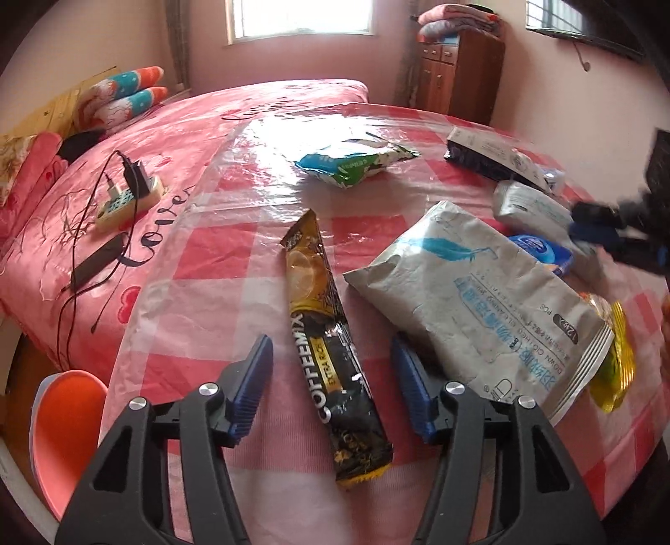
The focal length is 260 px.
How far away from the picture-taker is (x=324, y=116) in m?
0.368

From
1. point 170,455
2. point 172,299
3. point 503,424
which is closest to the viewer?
point 503,424

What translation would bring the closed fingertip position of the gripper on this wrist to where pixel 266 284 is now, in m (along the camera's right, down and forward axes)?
(-0.040, -0.029, 0.024)

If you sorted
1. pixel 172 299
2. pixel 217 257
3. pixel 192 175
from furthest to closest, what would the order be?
pixel 192 175 > pixel 217 257 > pixel 172 299

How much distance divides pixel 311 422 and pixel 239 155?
0.981ft

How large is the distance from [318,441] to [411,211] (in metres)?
0.177

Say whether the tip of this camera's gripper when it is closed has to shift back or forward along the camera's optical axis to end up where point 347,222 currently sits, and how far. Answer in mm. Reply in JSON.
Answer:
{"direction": "forward", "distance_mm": 59}

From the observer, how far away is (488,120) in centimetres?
117.9

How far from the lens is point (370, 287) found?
0.397 feet

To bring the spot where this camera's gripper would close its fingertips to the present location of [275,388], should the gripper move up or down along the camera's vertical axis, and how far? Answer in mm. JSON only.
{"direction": "down", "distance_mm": 21}

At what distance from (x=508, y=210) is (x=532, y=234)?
0.030 metres

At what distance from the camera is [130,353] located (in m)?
0.120

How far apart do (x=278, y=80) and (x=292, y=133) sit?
2.437 metres

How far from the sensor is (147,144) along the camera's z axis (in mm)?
678

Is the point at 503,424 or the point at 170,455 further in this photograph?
the point at 170,455

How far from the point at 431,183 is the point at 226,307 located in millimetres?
213

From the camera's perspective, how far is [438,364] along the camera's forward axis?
92 millimetres

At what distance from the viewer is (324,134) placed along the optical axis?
0.314 metres

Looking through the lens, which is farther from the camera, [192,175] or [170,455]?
[192,175]

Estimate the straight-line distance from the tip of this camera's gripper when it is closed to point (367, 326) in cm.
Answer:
2.1

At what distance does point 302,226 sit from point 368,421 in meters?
0.113

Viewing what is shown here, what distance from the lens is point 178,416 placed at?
0.203ft

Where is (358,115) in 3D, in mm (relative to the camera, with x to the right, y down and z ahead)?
(45, -264, 368)

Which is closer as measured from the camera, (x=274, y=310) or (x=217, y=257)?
(x=274, y=310)

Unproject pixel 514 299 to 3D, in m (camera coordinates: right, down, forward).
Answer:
(0.085, 0.012, 0.097)

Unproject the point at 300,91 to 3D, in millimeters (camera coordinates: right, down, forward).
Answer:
(-141, -835, 953)

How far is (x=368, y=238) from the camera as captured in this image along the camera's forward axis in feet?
0.584
